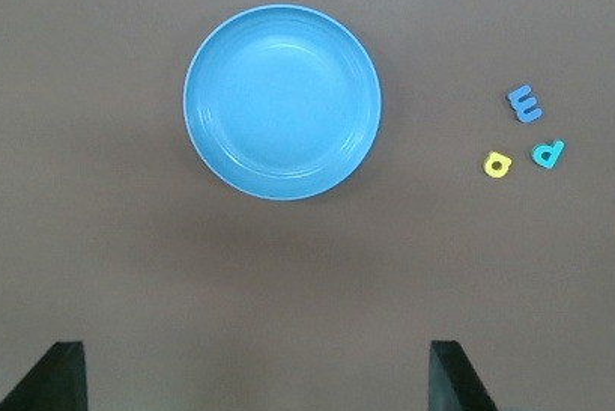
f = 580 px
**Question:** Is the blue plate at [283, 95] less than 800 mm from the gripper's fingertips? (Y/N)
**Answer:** Y

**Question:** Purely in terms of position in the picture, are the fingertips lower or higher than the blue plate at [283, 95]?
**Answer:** lower

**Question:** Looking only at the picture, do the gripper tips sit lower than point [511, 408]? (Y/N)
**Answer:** N

